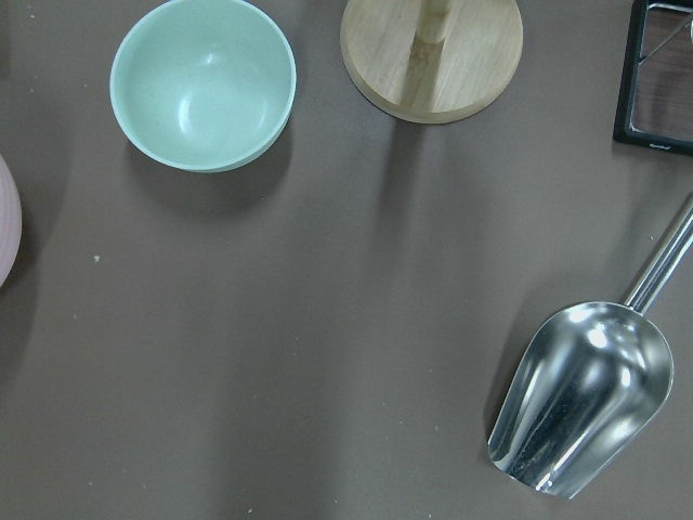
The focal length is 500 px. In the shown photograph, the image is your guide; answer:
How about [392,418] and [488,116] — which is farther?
[488,116]

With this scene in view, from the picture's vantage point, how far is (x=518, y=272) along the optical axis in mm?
392

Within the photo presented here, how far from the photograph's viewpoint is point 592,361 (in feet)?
1.169

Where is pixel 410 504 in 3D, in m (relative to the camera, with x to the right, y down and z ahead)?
(0.047, 0.182, 0.371)

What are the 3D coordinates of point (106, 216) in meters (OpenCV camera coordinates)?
(-0.195, -0.034, 0.405)

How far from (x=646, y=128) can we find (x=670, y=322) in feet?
0.502

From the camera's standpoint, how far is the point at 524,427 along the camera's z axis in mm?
360

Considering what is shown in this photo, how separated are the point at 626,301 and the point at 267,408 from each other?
10.79 inches

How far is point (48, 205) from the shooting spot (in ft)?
1.337

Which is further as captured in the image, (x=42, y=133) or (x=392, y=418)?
(x=42, y=133)

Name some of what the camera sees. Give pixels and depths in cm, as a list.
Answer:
- pale-green bowl [204,86]: 40.6 cm
- wooden stand [432,55]: 40.6 cm
- metal scoop [579,402]: 35.4 cm

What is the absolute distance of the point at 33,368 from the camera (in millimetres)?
390

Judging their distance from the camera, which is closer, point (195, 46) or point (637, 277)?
point (637, 277)

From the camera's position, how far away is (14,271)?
0.400 metres

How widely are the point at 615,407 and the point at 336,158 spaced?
10.91 inches

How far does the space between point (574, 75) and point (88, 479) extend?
0.500 meters

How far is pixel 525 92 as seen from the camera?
1.353 feet

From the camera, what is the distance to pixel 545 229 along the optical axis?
39.6cm
